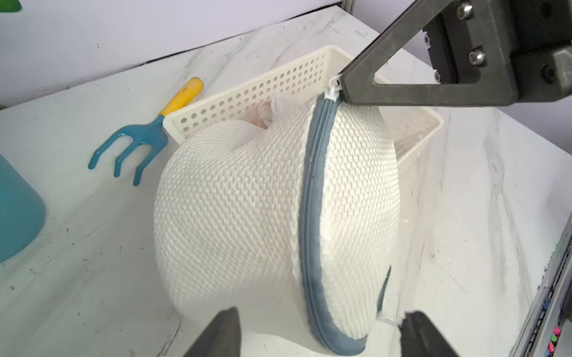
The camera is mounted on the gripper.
Question: The zip at pixel <334, 88>: less than 12 centimeters from camera? Return a boolean.
Answer: false

Question: From where the camera is, is the point at <293, 354> the more distant one compared to the point at <267, 194>? Return a boolean.
Answer: true

Question: What's the length of the vector from the point at <107, 165> to the zip at pixel <334, 88>?
Answer: 42.3 centimeters or so.

Question: What's the 3D distance the point at <267, 194> to the point at <523, 335>?
Answer: Estimated: 41.3 centimeters.

Question: is the point at <107, 165> nearer to camera compared to the point at <368, 174>
Return a boolean.
Answer: false

